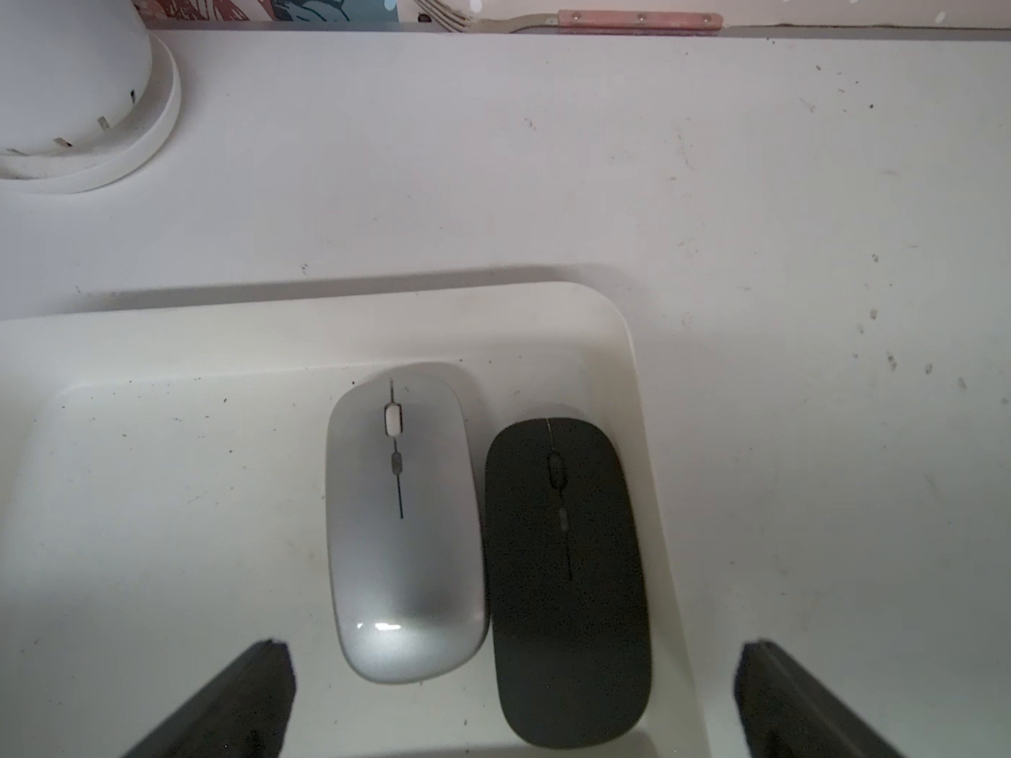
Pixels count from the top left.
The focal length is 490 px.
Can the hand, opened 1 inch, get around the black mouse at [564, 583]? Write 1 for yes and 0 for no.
0

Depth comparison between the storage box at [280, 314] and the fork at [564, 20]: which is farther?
the fork

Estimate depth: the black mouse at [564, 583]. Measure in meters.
0.177 meters

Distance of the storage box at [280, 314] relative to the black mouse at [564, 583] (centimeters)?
15.1 centimeters

